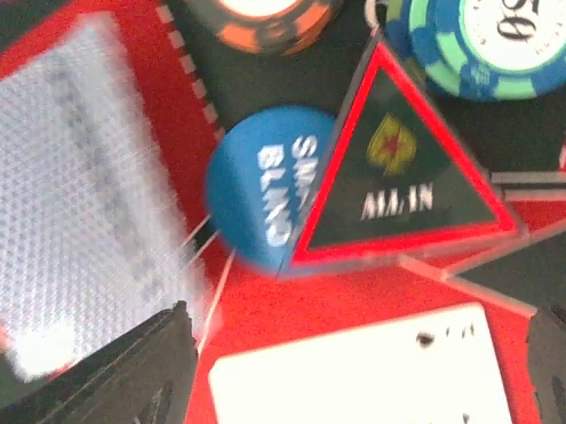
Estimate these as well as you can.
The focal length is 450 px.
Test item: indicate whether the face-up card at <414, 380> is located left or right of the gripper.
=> right
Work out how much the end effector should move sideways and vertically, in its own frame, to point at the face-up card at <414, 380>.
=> 17 millimetres right / 42 millimetres down
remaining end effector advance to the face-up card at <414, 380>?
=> 22 millimetres
